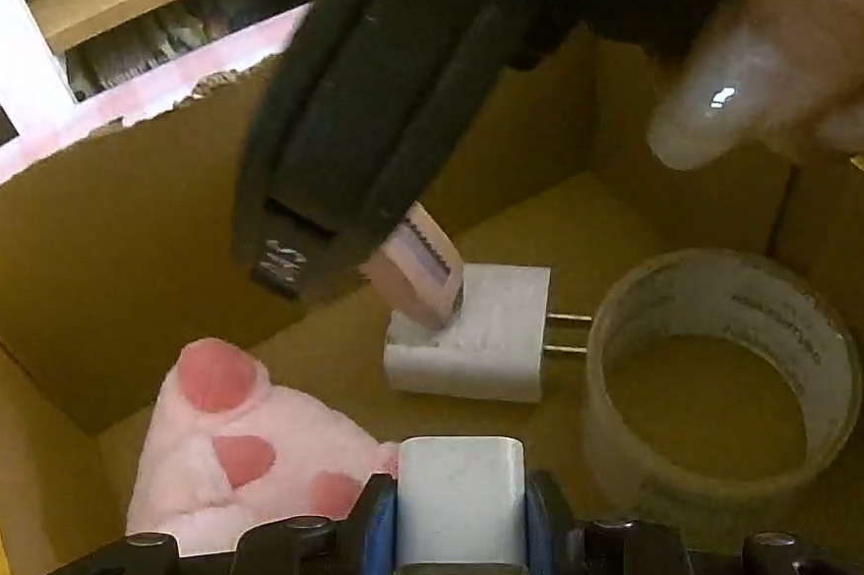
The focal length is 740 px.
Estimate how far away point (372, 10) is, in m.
0.065
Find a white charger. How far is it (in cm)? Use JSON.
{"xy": [475, 343], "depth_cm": 23.2}
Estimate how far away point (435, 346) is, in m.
0.233
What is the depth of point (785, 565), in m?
0.083
